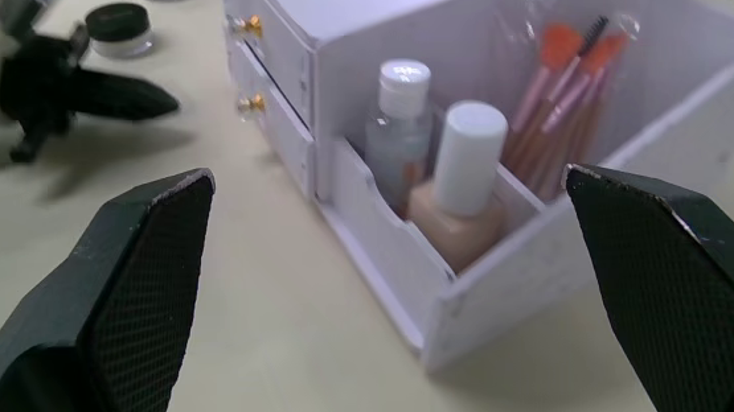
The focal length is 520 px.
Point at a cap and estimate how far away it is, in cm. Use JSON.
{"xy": [474, 127], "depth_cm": 20.1}
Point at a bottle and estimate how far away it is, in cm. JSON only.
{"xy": [398, 131], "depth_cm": 24.4}
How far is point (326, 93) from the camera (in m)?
0.260
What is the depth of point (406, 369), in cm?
24.6
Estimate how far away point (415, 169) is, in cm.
25.4
